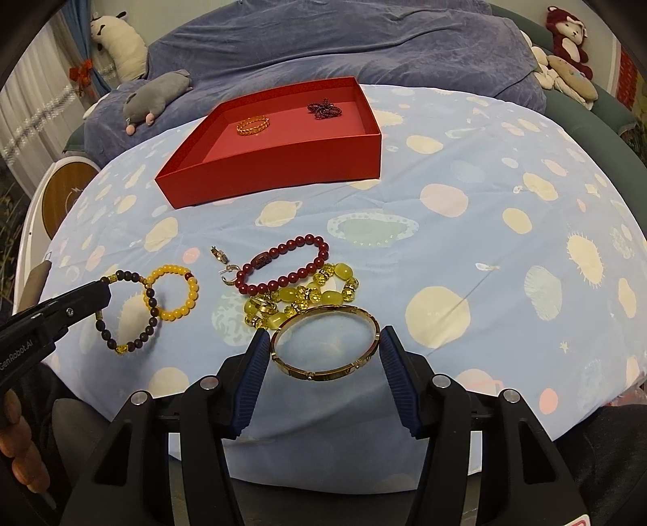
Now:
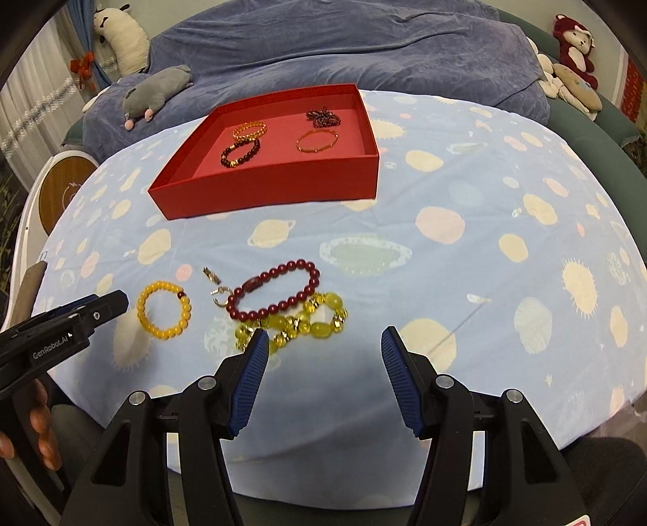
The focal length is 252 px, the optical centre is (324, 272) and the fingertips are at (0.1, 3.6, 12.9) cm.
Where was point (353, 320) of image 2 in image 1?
[364, 289]
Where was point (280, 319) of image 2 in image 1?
[291, 291]
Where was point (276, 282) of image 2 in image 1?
[285, 258]
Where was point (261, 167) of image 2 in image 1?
[267, 149]
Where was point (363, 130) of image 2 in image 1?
[364, 117]
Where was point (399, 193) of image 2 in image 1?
[402, 172]
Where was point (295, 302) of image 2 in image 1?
[305, 274]
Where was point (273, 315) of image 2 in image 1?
[283, 288]
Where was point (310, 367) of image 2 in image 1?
[322, 337]
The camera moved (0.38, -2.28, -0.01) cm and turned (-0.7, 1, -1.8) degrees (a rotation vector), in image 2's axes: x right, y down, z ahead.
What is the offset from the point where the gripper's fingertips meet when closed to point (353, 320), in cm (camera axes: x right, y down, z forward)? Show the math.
Match in image 1: (364, 289)
Lens distortion: small
Corrected for the turn = (364, 289) rotated by (0.7, -1, 1.8) degrees = (359, 287)
Disparity in y = 287 - 320 = -33 px
Pixels from centre = 287 - 272 = 15 px
Depth = (focal length × move down - pixels from centre × move ahead) / disparity = (252 × (-2.28) - 15 × (-0.01)) / (-33) = (-574.56 - (-0.15)) / (-33) = -574.41 / (-33) = 17.4 cm
Right of the camera = (x - centre x) × depth / focal length = (353 - 324) × 17.4 / 252 = 2.0 cm
Down from the camera = (y - centre y) × depth / focal length = (320 - 272) × 17.4 / 252 = 3.3 cm
Offset = (right, down, depth) - fingertips = (2.0, 3.3, 17.4) - (0.1, 3.6, 12.9) = (1.9, -0.3, 4.5) cm
Between the fingers? no
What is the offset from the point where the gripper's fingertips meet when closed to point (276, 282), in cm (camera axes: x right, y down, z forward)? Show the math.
Match in image 1: (285, 258)
Lens distortion: small
Corrected for the turn = (285, 258) rotated by (0.7, -1, 1.8) degrees = (281, 254)
Disparity in y = 254 - 282 = -28 px
Pixels from centre = 254 - 272 = -18 px
Depth = (focal length × move down - pixels from centre × move ahead) / disparity = (252 × (-2.28) - (-18) × (-0.01)) / (-28) = (-574.56 - 0.18) / (-28) = -574.74 / (-28) = 20.5 cm
Right of the camera = (x - centre x) × depth / focal length = (276 - 324) × 20.5 / 252 = -3.9 cm
Down from the camera = (y - centre y) × depth / focal length = (282 - 272) × 20.5 / 252 = 0.8 cm
Offset = (right, down, depth) - fingertips = (-3.9, 0.8, 20.5) - (0.1, 3.6, 12.9) = (-4.0, -2.8, 7.6) cm
Between the fingers? no
